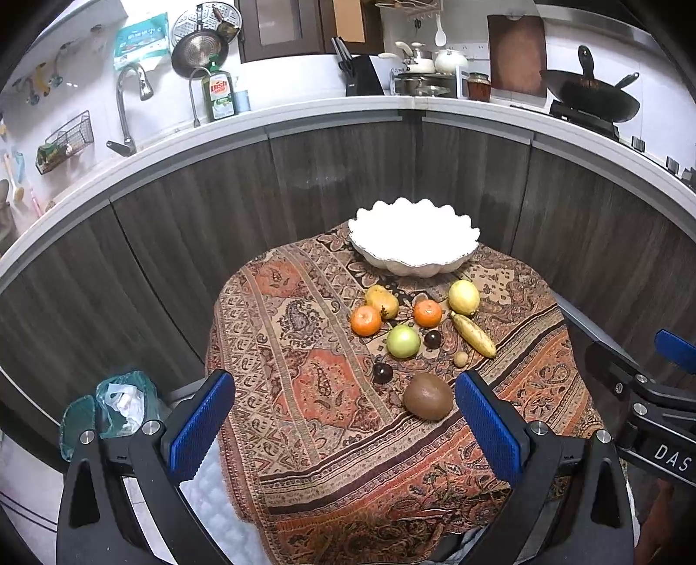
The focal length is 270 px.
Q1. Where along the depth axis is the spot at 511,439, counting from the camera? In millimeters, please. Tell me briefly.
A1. The distance between the lens and the spot at 511,439 is 61 mm.

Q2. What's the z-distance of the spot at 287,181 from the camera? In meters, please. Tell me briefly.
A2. The distance between the lens and the spot at 287,181 is 0.612 m.

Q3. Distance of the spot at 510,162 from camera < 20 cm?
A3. no

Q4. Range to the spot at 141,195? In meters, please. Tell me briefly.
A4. The spot at 141,195 is at a depth of 0.435 m.

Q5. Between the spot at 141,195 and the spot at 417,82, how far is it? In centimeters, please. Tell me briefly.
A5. The spot at 141,195 lies at a distance from the spot at 417,82 of about 119.0 cm.

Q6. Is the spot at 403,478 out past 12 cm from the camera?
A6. yes

